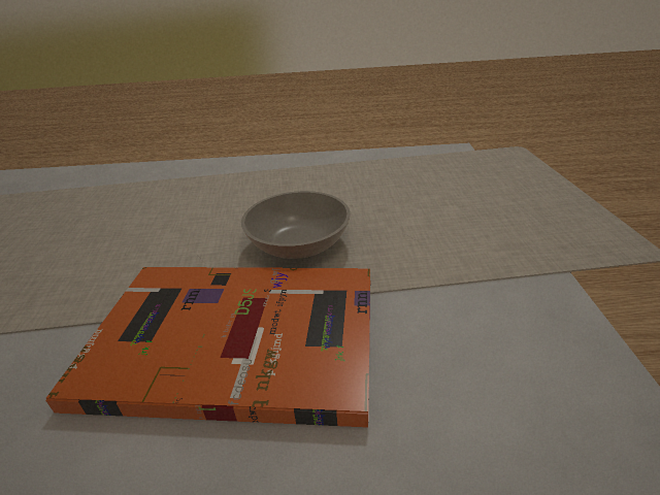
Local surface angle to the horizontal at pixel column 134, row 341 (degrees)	0
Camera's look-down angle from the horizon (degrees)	34
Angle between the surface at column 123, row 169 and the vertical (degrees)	90
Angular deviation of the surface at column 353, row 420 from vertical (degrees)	0
